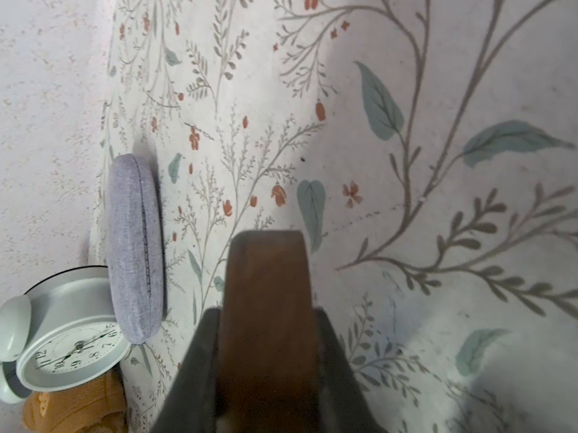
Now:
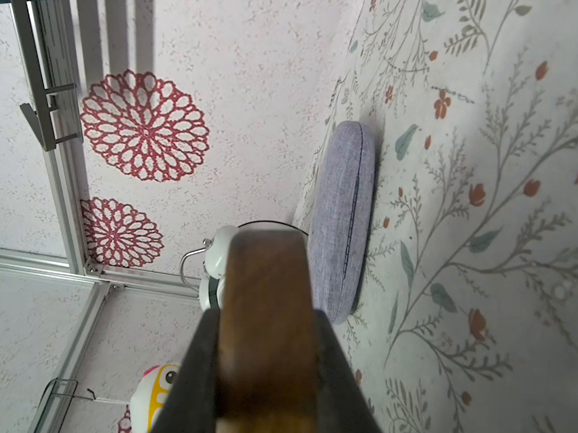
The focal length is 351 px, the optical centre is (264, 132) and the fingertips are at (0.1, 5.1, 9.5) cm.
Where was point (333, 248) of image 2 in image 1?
[135, 276]
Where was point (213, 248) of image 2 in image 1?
out of view
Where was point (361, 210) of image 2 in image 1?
[152, 233]
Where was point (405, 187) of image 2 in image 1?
[182, 205]
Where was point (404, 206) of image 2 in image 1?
[184, 221]
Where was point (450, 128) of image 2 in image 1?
[203, 158]
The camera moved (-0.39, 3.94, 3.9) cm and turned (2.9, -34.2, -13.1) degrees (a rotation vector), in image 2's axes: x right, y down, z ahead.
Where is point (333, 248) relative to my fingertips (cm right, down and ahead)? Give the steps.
Same point in image 1: (135, 276)
Lens distortion: small, but non-square pixels can throw off triangulation
Depth ≈ 27.6 cm
Right of the camera ≈ 5.4 cm
Down from the camera ≈ 8.6 cm
From the fingertips = (right, down, depth) − fingertips = (5.4, 8.6, 27.6) − (0.1, 5.1, 9.5) = (5.3, 3.5, 18.1) cm
Between the fingers? no
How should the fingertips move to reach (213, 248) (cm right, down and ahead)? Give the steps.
Same point in image 1: out of view, so can't triangulate
Depth ≈ 34.0 cm
Right of the camera ≈ -5.0 cm
Down from the camera ≈ 10.6 cm
From the fingertips = (right, down, depth) − fingertips = (-5.0, 10.6, 34.0) − (0.1, 5.1, 9.5) = (-5.1, 5.5, 24.5) cm
Between the fingers? no
